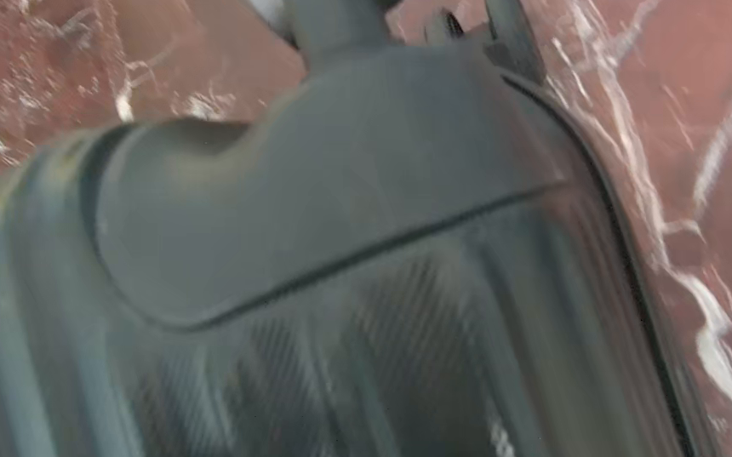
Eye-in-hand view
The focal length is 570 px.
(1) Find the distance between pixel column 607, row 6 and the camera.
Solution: 27.0 centimetres
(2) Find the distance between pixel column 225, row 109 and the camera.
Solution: 36.8 centimetres
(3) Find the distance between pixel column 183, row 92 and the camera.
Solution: 38.2 centimetres
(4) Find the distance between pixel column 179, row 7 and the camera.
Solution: 37.9 centimetres
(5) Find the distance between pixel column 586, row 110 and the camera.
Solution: 27.7 centimetres
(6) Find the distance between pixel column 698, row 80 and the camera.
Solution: 25.4 centimetres
